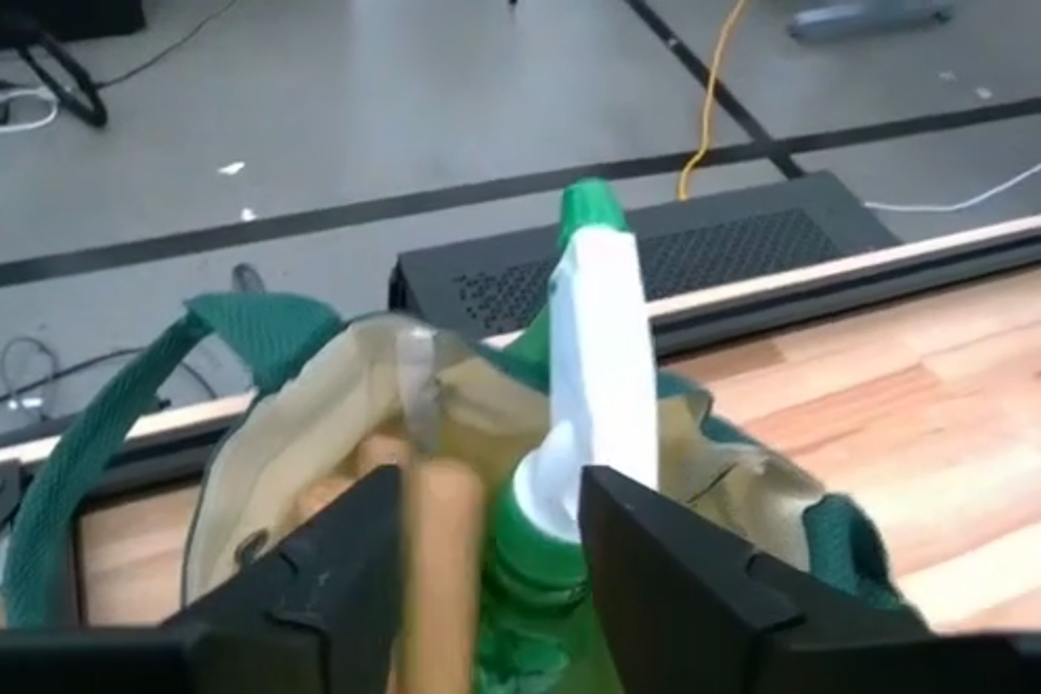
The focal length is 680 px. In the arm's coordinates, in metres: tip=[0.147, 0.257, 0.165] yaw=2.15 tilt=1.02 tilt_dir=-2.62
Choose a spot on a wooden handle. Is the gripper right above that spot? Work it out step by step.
Wooden handle: at (438, 598)
Spot straight below the gripper: (463, 609)
Gap right in the image: about -0.006 m
Gap up in the image: about 0.002 m
Image right, in the arm's axes = (cos(yaw), sin(yaw)) = (cos(2.15), sin(2.15)) = (-0.547, 0.837)
Image up, in the arm's axes = (-sin(yaw), cos(yaw)) = (-0.837, -0.547)
Move = gap right * image right + gap up * image up = -0.006 * (-0.547, 0.837) + 0.002 * (-0.837, -0.547) = (0.002, -0.006) m
Target = tip + move = (0.147, 0.257) + (0.002, -0.006) = (0.149, 0.251) m
Length of the move = sqrt(0.002^2 + (-0.006)^2) = 0.006 m
Lined up (within 0.02 m)? 0.006 < 0.02, so yes
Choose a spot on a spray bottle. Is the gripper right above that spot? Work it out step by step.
Spray bottle: at (600, 359)
Spot straight below the gripper: (463, 609)
Gap right in the image: about 0.026 m
Gap up in the image: about 0.039 m
Image right, in the arm's axes = (cos(yaw), sin(yaw)) = (cos(2.15), sin(2.15)) = (-0.547, 0.837)
Image up, in the arm's axes = (-sin(yaw), cos(yaw)) = (-0.837, -0.547)
Move = gap right * image right + gap up * image up = 0.026 * (-0.547, 0.837) + 0.039 * (-0.837, -0.547) = (-0.047, 0.000) m
Target = tip + move = (0.147, 0.257) + (-0.047, 0.000) = (0.100, 0.257) m
Length of the move = sqrt((-0.047)^2 + 0.000^2) = 0.047 m
Lined up (within 0.02 m)? 0.047 >= 0.02, so no
